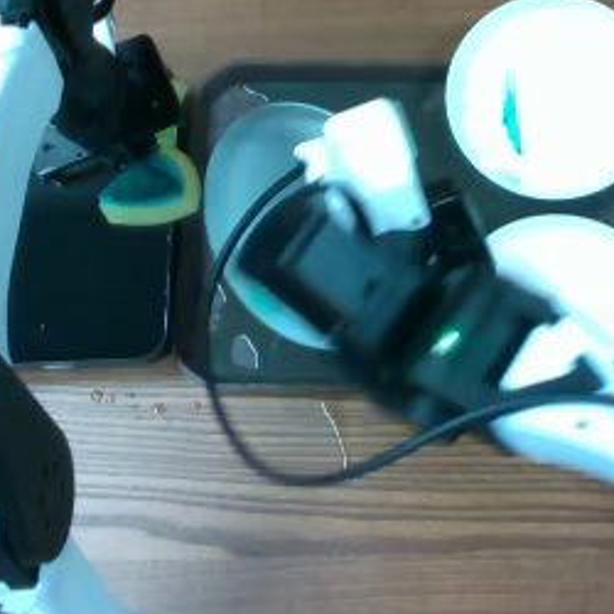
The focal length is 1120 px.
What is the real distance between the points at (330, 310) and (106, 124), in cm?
23.1
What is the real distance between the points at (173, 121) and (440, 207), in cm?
19.5
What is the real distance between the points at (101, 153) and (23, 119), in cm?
19.2
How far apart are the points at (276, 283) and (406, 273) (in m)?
0.066
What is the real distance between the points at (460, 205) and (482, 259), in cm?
4.0
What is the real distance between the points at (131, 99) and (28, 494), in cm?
32.4
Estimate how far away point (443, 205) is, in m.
0.663
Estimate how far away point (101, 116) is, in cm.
68.9
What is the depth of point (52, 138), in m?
0.727
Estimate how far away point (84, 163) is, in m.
0.730
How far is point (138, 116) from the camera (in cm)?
72.9
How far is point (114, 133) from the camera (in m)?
0.718
